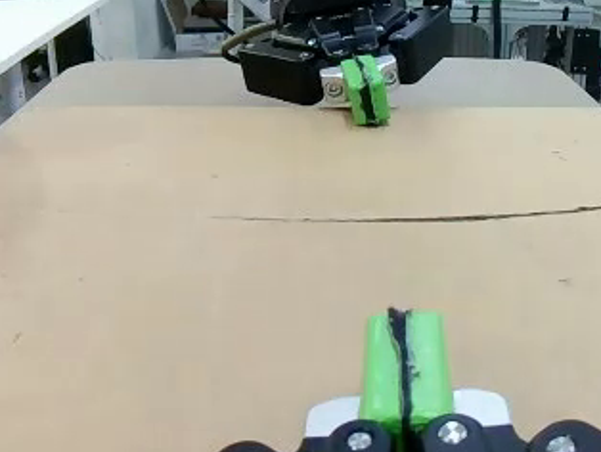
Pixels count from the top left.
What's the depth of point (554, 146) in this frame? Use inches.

12.0 inches.

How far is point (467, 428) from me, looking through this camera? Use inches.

4.1 inches.

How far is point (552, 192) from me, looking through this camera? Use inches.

10.3 inches.

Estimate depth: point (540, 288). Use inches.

8.1 inches.

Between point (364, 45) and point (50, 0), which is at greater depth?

Point (50, 0).

